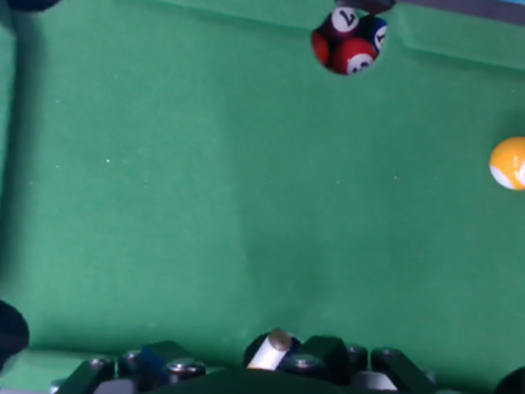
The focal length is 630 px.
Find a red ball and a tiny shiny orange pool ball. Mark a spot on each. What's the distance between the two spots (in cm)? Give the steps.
Red ball: at (354, 56), depth ≈ 32.2 cm
Tiny shiny orange pool ball: at (518, 160), depth ≈ 29.5 cm
Gap in the image plane ≈ 9.0 cm
Depth gap = 32.2 - 29.5 = 2.7 cm
Total distance = sqrt(gap in the image plane^2 + depth gap^2) = sqrt(9.0^2 + 2.7^2) = 9.4 cm
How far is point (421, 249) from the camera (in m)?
0.327
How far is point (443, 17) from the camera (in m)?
0.280
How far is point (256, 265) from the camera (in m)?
0.320
